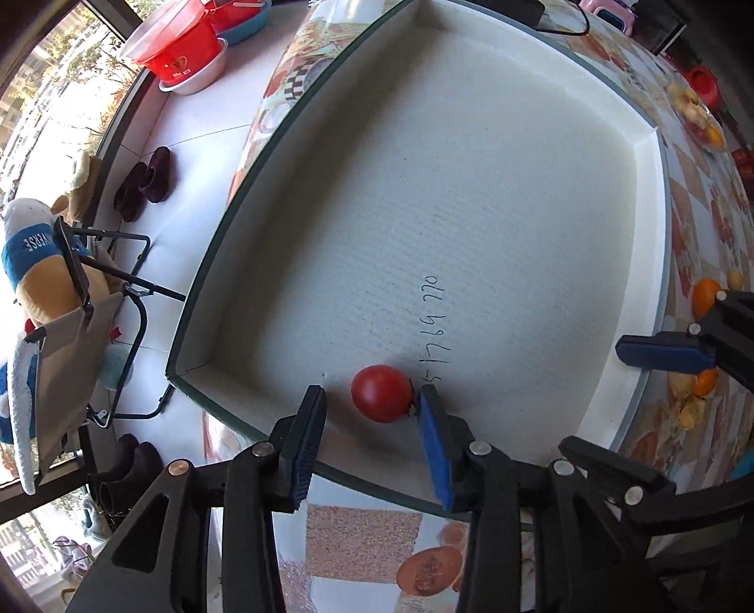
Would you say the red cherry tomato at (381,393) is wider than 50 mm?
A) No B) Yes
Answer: A
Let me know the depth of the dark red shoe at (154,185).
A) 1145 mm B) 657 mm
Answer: B
